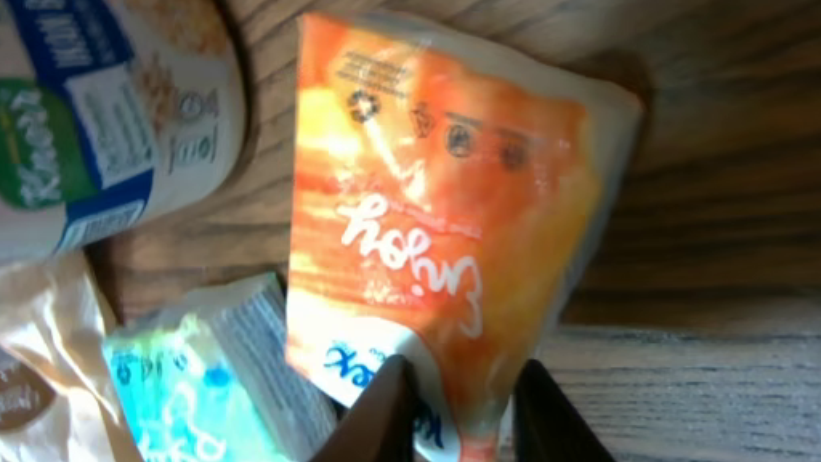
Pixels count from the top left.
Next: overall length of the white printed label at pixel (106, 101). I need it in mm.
Estimated 20 mm.
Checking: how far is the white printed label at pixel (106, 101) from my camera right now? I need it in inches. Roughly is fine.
The camera is 4 in from the white printed label at pixel (106, 101).
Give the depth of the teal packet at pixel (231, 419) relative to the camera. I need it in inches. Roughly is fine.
Roughly 5 in from the viewpoint.
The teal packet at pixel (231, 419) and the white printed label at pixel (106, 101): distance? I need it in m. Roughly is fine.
The distance is about 0.08 m.
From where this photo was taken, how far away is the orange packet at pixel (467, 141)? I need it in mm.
That's 76 mm.
